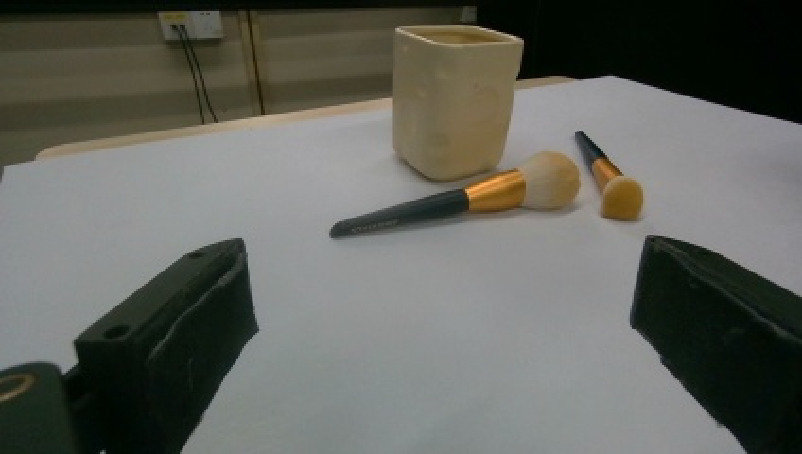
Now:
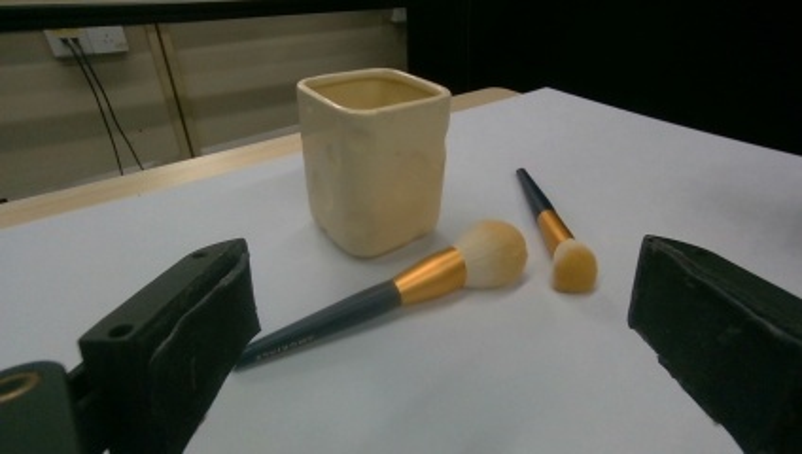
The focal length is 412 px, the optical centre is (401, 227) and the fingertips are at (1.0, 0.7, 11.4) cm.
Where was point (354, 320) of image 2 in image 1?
[429, 216]
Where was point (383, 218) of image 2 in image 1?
[456, 144]
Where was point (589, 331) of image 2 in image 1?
[631, 246]
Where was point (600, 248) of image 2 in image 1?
[648, 187]
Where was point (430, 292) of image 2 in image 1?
[492, 203]
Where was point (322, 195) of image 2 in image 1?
[406, 126]
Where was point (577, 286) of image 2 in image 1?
[625, 212]
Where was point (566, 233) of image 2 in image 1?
[617, 173]
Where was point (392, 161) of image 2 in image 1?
[470, 92]
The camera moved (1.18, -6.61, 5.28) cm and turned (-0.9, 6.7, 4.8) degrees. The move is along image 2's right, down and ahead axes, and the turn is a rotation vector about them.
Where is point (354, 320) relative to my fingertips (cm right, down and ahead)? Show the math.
In image 1: (429, 216)
Lens distortion: small
With the camera's turn undone = (429, 216) rotated by (0.9, -6.7, -4.8) degrees = (380, 209)
Shift in y = 209 - 320 = -111 px
Pixels from centre = 209 - 227 = -18 px
Depth = (focal length * move down - pixels from centre * move ahead) / shift = (412 * (-6.61) - (-18) * 5.28) / (-111) = (-2723.32 - (-95.04)) / (-111) = -2628.28 / (-111) = 23.7 cm
Right of the camera = (x - centre x) * depth / focal length = (354 - 401) * 23.7 / 412 = -2.7 cm
Down from the camera = (y - centre y) * depth / focal length = (320 - 227) * 23.7 / 412 = 5.3 cm
From the fingertips = (right, down, depth) - fingertips = (-2.7, 5.3, 23.7) - (1.0, 0.7, 11.4) = (-3.7, 4.6, 12.3) cm
If I closed now, would that point be between the fingertips? no
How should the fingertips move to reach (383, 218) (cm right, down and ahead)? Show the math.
In image 1: (456, 144)
Lens distortion: small
With the camera's turn undone = (456, 144) rotated by (0.9, -6.7, -4.8) degrees = (400, 136)
Shift in y = 136 - 218 = -82 px
Pixels from centre = 136 - 227 = -91 px
Depth = (focal length * move down - pixels from centre * move ahead) / shift = (412 * (-6.61) - (-91) * 5.28) / (-82) = (-2723.32 - (-480.48)) / (-82) = -2242.84 / (-82) = 27.4 cm
Right of the camera = (x - centre x) * depth / focal length = (383 - 401) * 27.4 / 412 = -1.2 cm
Down from the camera = (y - centre y) * depth / focal length = (218 - 227) * 27.4 / 412 = -0.6 cm
From the fingertips = (right, down, depth) - fingertips = (-1.2, -0.6, 27.4) - (1.0, 0.7, 11.4) = (-2.2, -1.3, 16.0) cm
If I closed now, would that point be between the fingertips? no
